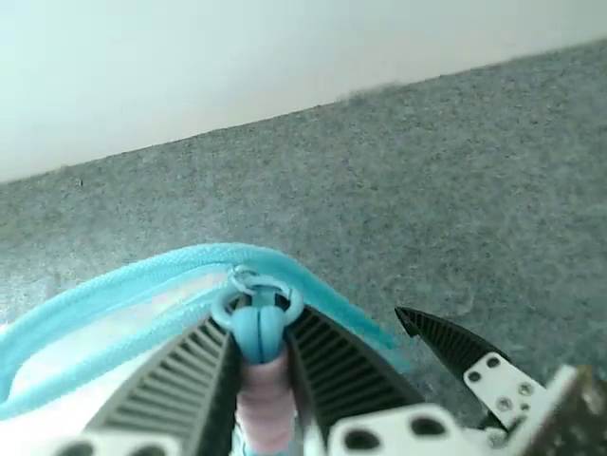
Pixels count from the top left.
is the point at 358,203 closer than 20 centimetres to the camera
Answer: No.
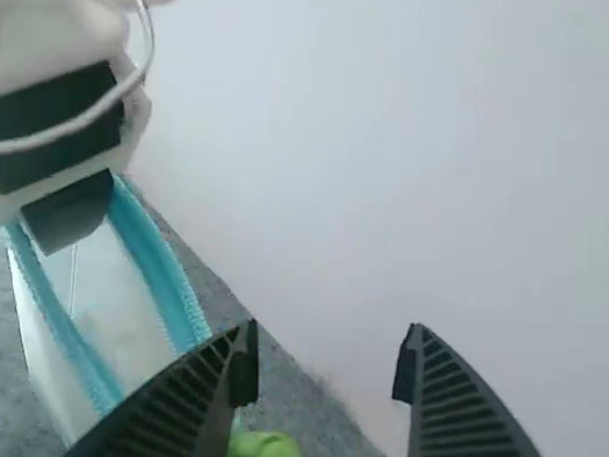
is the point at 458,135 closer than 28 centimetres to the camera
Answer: No.
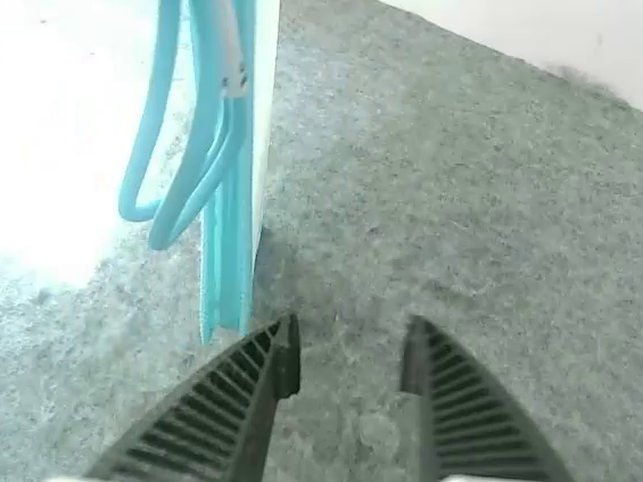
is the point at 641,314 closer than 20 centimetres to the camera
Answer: No.
